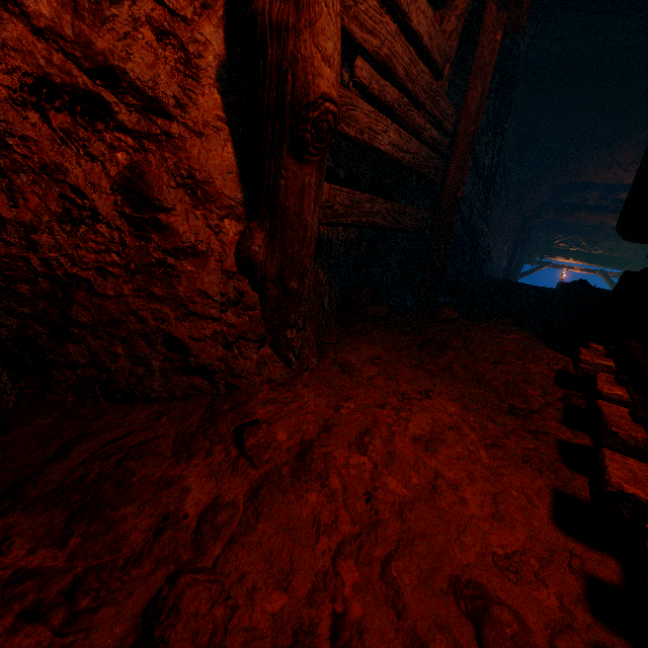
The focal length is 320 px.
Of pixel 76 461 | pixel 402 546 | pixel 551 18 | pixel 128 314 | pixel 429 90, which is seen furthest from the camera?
pixel 551 18

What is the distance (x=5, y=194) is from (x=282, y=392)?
124 centimetres

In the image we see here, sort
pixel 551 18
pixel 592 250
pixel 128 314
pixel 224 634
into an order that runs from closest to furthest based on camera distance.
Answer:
pixel 224 634, pixel 128 314, pixel 551 18, pixel 592 250

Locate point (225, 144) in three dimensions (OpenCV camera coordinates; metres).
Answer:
(-0.42, -0.76, 1.36)

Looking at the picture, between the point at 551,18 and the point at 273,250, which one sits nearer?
the point at 273,250

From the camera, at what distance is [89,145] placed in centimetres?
119

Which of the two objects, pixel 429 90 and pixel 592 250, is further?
pixel 592 250

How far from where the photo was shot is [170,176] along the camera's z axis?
4.20ft

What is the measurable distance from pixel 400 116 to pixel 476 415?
223 centimetres

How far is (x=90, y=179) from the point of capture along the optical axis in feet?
3.99

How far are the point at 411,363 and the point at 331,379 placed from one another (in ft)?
2.25

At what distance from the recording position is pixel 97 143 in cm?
120

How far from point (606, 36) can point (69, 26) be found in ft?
28.6

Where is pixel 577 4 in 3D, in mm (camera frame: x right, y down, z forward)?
(4052, -5103, 5176)

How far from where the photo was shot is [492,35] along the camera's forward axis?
2982mm

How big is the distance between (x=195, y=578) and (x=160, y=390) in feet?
2.77

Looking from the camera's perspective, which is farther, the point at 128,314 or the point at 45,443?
the point at 128,314

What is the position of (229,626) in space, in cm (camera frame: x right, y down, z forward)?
(-21, 66, 71)

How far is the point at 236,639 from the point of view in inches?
26.3

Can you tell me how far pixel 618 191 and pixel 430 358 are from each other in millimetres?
11280

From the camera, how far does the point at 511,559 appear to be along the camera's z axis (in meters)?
0.92

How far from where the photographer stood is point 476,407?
5.92 feet

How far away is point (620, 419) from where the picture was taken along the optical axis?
1234 mm
